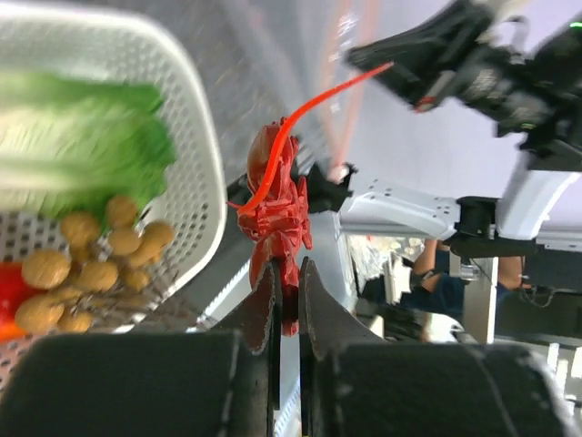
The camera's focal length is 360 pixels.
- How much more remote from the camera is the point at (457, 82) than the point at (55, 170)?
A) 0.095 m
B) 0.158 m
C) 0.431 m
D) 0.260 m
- A
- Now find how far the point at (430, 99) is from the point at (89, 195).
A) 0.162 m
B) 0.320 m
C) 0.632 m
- B
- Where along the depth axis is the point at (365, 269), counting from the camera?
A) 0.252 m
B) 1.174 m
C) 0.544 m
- B
